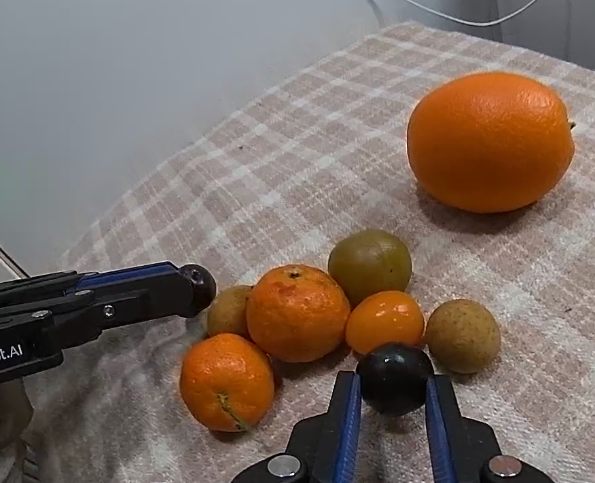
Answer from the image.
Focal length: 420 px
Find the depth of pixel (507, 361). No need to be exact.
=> 13 cm
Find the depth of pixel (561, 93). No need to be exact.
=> 22 cm
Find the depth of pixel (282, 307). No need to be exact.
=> 14 cm
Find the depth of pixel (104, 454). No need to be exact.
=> 17 cm
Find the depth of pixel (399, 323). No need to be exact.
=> 14 cm
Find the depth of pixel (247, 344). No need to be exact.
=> 15 cm
